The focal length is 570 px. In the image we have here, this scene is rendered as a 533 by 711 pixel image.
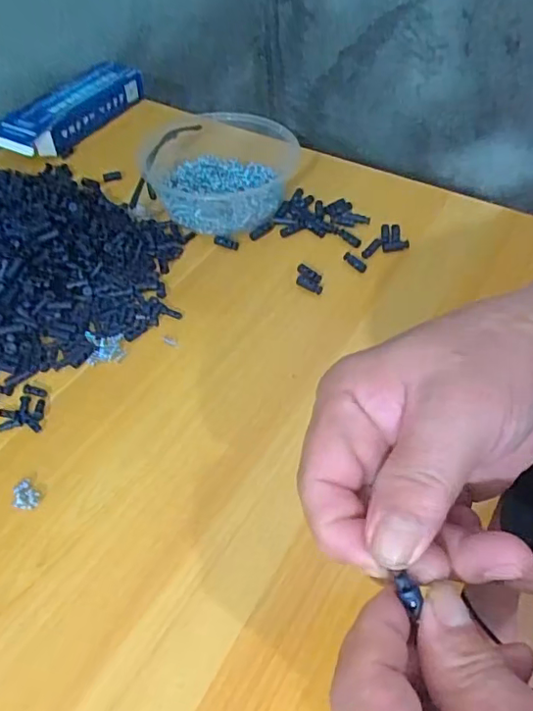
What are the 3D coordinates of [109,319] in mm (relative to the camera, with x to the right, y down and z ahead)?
(-122, -28, 453)

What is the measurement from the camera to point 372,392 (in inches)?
8.05

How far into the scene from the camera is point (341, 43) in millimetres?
863

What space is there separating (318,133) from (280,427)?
0.738 metres

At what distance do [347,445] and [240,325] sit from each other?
0.266 metres

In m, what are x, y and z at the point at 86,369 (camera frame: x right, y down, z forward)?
(-0.131, 0.010, 0.424)

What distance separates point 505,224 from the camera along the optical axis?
53.3cm

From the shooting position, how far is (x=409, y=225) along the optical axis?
0.521 metres

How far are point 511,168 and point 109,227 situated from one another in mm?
655

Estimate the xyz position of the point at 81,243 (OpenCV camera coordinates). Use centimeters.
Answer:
(-15.3, -9.2, 48.7)

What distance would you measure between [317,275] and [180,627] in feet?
0.957

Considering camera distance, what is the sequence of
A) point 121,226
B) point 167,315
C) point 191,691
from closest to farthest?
point 191,691 → point 167,315 → point 121,226

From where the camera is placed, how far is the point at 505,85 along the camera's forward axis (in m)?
0.818

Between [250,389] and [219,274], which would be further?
[219,274]

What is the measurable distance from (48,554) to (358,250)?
1.120 ft

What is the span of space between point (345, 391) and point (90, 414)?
0.243m

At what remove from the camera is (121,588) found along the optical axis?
31.5 centimetres

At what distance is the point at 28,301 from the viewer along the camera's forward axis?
44.7cm

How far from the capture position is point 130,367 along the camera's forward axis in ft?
1.394

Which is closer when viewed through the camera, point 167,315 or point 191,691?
point 191,691

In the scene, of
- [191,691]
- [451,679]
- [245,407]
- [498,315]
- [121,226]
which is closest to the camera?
[451,679]

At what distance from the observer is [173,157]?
61.0 centimetres
